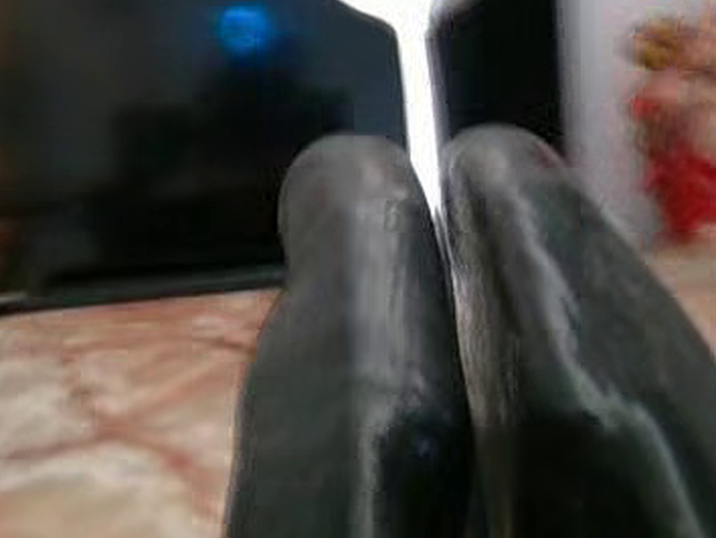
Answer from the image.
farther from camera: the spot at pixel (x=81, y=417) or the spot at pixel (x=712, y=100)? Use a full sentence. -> Comparing the spot at pixel (x=81, y=417) with the spot at pixel (x=712, y=100), the object at greater depth is the spot at pixel (x=712, y=100).
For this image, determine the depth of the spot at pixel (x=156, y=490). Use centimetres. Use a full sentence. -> The camera sees the spot at pixel (x=156, y=490) at a depth of 50.4 centimeters.
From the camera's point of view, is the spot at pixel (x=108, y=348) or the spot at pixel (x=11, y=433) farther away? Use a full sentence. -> Between the spot at pixel (x=11, y=433) and the spot at pixel (x=108, y=348), the more distant from the lens is the spot at pixel (x=108, y=348).
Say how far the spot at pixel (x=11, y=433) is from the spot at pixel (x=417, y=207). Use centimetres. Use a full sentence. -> The straight-line distance between the spot at pixel (x=11, y=433) and the spot at pixel (x=417, y=207) is 59.1 centimeters.
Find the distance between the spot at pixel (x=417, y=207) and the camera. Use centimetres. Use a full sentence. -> The estimated depth of the spot at pixel (x=417, y=207) from the camera is 8.2 centimeters.
